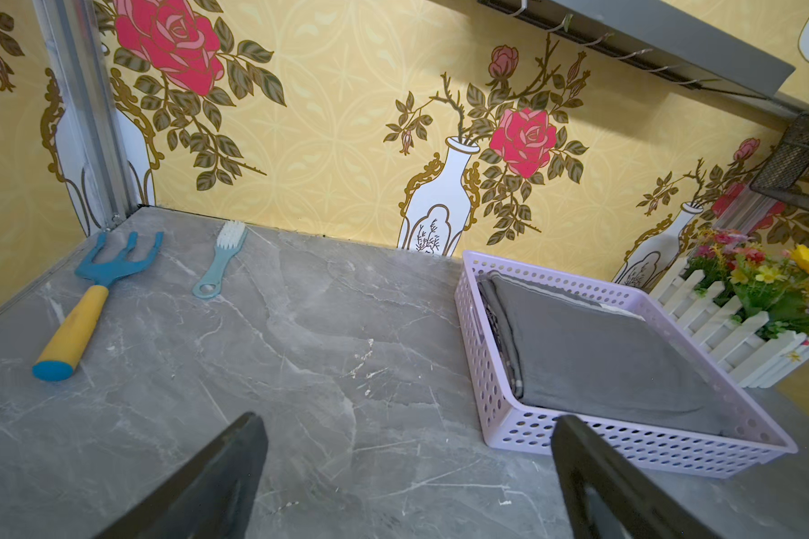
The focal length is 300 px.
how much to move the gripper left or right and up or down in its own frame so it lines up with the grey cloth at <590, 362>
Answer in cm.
22.3 centimetres right, then 18.0 centimetres down

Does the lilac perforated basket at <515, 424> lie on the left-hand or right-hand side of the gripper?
right

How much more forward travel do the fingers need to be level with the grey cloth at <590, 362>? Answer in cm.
approximately 21.0 centimetres

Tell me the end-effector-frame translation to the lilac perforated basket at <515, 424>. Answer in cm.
10.6 centimetres right, then 17.6 centimetres down, then 13.0 centimetres forward

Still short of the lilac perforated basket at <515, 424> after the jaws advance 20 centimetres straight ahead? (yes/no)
no

